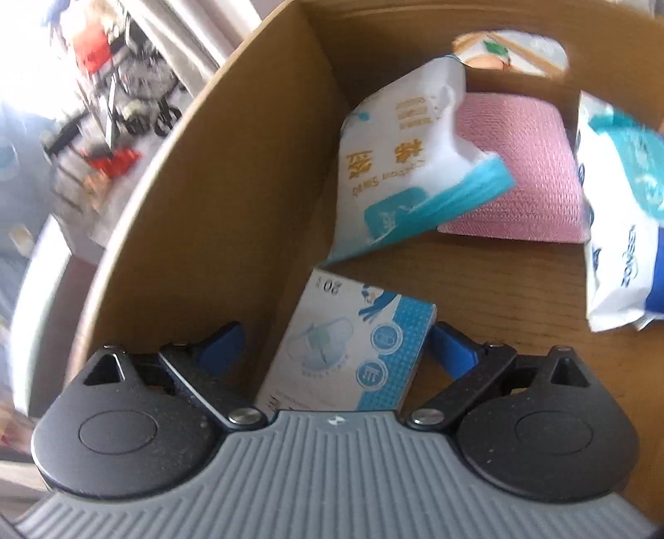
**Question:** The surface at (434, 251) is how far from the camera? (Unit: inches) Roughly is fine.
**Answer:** 7

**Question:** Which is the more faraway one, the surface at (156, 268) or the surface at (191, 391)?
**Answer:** surface at (156, 268)

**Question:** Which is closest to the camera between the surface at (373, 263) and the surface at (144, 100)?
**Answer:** surface at (373, 263)

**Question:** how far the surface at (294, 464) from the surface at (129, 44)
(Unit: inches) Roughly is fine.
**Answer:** 69

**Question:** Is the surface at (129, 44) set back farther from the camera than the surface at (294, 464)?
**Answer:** Yes

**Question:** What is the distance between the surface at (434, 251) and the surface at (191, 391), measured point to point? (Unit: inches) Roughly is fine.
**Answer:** 6

